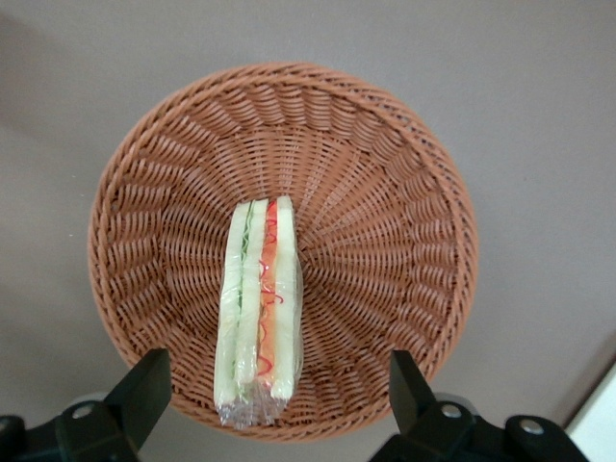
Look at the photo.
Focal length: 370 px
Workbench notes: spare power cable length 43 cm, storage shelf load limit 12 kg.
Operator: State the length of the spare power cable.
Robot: 43 cm
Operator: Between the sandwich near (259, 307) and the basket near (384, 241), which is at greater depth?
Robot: The basket
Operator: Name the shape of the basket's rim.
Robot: Round
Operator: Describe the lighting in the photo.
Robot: Soft and somewhat dim
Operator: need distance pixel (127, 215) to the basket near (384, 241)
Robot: ~208 mm
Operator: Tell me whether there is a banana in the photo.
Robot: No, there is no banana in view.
